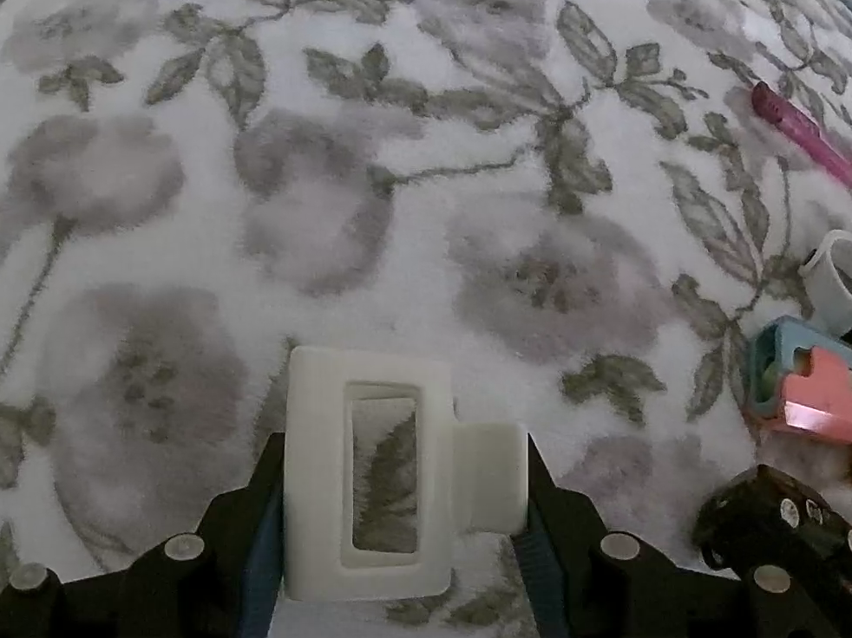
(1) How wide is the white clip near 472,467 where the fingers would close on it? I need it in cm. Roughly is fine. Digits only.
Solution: 5
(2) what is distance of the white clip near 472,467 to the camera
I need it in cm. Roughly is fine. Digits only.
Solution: 10
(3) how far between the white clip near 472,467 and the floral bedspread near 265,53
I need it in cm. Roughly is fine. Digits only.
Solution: 16
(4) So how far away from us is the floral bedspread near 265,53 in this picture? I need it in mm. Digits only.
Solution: 172
